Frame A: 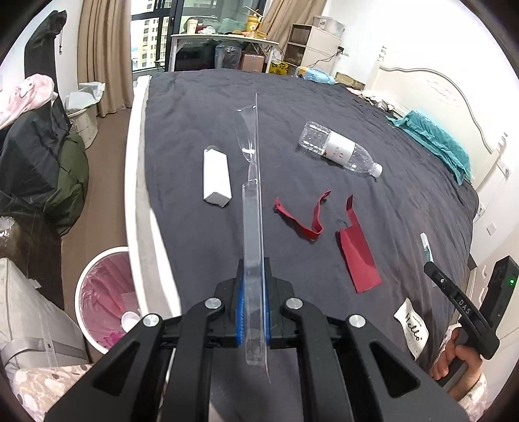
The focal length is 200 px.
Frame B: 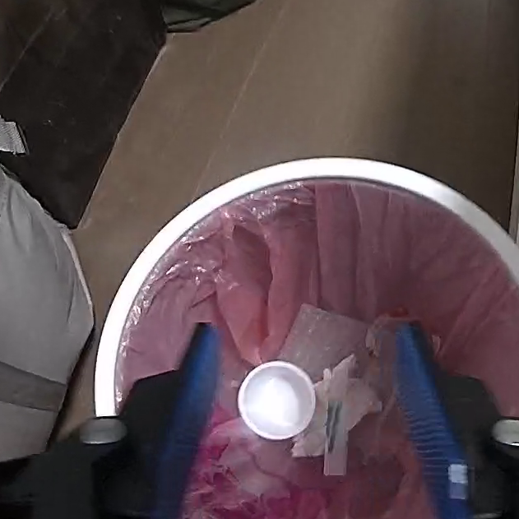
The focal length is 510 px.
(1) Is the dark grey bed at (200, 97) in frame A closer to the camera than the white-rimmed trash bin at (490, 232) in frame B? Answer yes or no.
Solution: no
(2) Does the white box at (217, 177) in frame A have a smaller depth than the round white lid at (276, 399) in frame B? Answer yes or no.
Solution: yes
